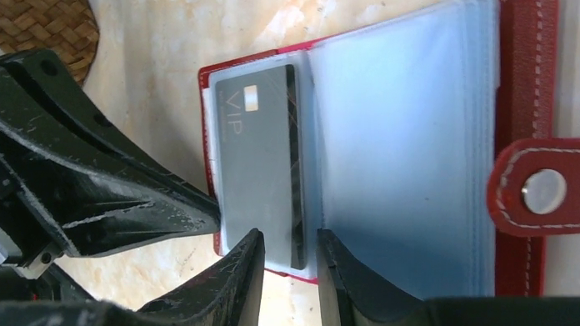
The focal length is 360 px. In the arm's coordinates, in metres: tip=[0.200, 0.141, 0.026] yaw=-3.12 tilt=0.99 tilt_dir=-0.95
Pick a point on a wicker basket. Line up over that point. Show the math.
Wicker basket: pixel (32, 16)
Spot straight below the gripper: (298, 233)
Error right in the picture: about -0.207 m
Error up in the picture: about 0.125 m
Picture right, in the arm's axes = (cos(yaw), sin(yaw)) = (cos(-3.12), sin(-3.12)) = (-1.000, -0.022)
Picture up, in the arm's axes = (-sin(yaw), cos(yaw)) = (0.022, -1.000)
Move = error right * picture right + error up * picture up = -0.207 * (-1.000, -0.022) + 0.125 * (0.022, -1.000) = (0.210, -0.120) m
Goal = tip + move = (0.200, 0.141) + (0.210, -0.120) = (0.410, 0.021) m
Length of the move = sqrt(0.210^2 + (-0.120)^2) = 0.242 m
Lined up before moving (within 0.02 m)? 0.242 >= 0.02, so no
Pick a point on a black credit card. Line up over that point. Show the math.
Black credit card: pixel (257, 95)
Spot straight below the gripper: (298, 233)
Error right in the picture: about -0.021 m
Error up in the picture: about 0.058 m
Picture right, in the arm's axes = (cos(yaw), sin(yaw)) = (cos(-3.12), sin(-3.12)) = (-1.000, -0.022)
Picture up, in the arm's axes = (-sin(yaw), cos(yaw)) = (0.022, -1.000)
Move = error right * picture right + error up * picture up = -0.021 * (-1.000, -0.022) + 0.058 * (0.022, -1.000) = (0.022, -0.058) m
Goal = tip + move = (0.200, 0.141) + (0.022, -0.058) = (0.222, 0.083) m
Length of the move = sqrt(0.022^2 + (-0.058)^2) = 0.062 m
Lined up before moving (within 0.02 m)? 0.062 >= 0.02, so no
